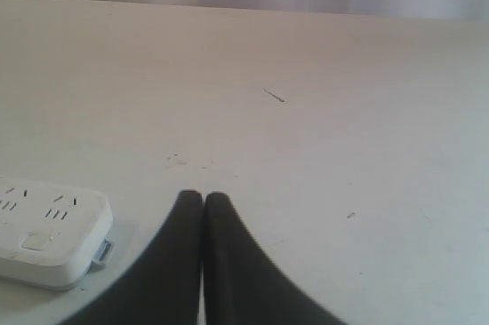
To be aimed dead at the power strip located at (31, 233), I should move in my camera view down.
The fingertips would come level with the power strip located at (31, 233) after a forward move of 14.5 cm.
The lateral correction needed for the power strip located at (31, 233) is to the left.
